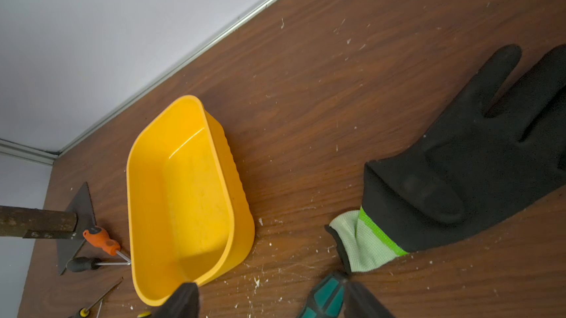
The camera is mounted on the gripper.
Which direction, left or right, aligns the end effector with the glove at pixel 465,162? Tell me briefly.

To bring the tool in line with the glove at pixel 465,162, nudge it right.

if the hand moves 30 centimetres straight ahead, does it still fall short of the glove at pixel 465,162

No

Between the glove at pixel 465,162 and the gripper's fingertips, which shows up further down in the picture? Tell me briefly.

In the picture, the gripper's fingertips appear further down.

